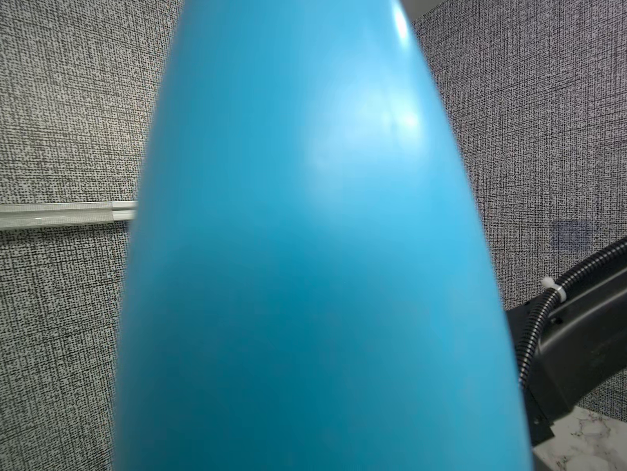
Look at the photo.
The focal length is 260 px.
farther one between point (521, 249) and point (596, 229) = point (521, 249)
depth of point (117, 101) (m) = 0.47
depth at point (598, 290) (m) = 0.17
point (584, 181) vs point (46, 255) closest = point (46, 255)
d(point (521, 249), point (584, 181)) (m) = 0.18
